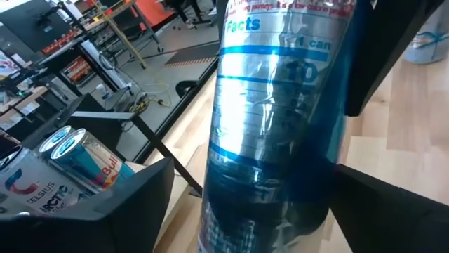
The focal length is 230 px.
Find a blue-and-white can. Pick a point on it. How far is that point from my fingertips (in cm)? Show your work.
Where the fingertips would meet: pixel (247, 168), depth ≈ 11.0 cm
Blue-and-white can: pixel (81, 154), depth ≈ 28.8 cm
Forward = object depth − fingertip depth = 28.8 − 11.0 = 17.8 cm
Right of the fingertips ≈ -19.5 cm
Down from the fingertips ≈ 1.5 cm
Distance = √(forward² + right² + down²) = √(17.8² + (-19.5)² + 1.5²) = 26.4 cm
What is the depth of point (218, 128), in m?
0.08
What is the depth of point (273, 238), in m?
0.08
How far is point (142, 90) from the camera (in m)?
3.30
